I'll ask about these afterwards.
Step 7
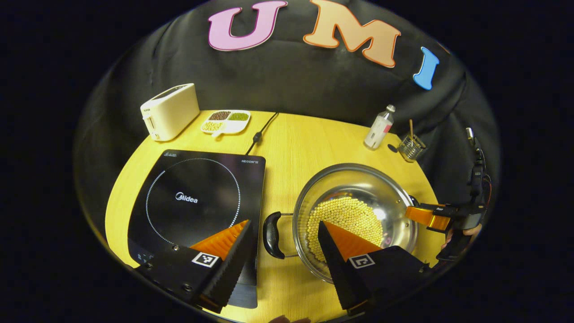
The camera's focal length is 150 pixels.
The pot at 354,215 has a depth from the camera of 23.3 centimeters.
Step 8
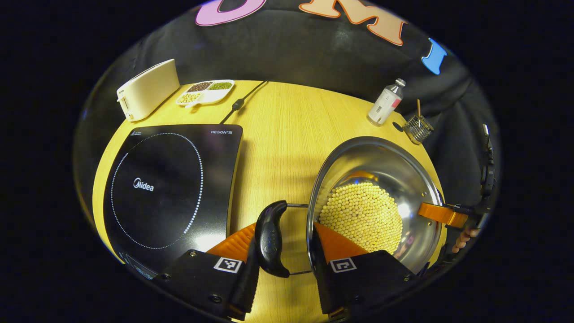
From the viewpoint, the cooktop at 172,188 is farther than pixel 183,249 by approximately 3.4 centimeters.
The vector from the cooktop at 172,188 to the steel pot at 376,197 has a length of 30.2 centimeters.
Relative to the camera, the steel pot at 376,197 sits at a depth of 20.4 centimeters.
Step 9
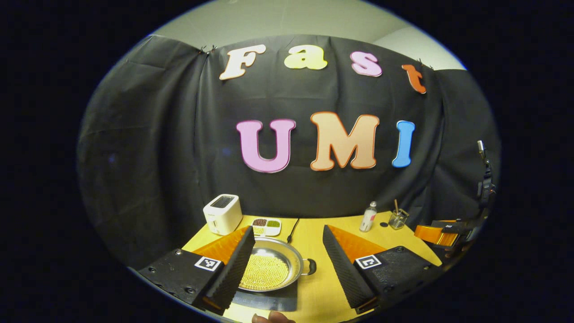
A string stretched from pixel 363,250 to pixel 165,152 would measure 92.6 centimeters.
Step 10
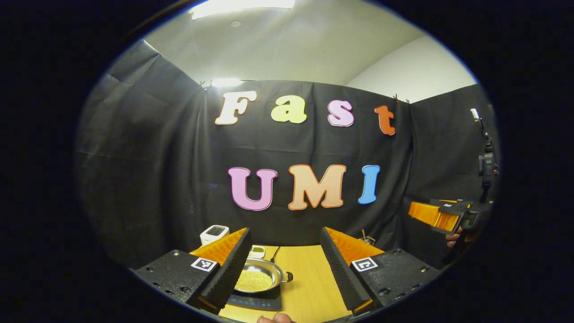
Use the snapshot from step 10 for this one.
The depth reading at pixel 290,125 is 82.7 centimeters.
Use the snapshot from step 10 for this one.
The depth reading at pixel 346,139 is 80.2 centimeters.
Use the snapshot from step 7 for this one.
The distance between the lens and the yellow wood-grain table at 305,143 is 40.7 centimeters.
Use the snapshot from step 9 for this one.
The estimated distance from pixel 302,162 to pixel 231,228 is 49.6 centimeters.
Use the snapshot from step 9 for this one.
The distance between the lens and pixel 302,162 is 66.6 centimeters.
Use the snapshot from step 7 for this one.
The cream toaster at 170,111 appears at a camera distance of 29.2 centimeters.
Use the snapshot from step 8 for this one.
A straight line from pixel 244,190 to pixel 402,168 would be 25.7 centimeters long.
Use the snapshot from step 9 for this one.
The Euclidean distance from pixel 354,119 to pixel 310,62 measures 40.3 centimeters.
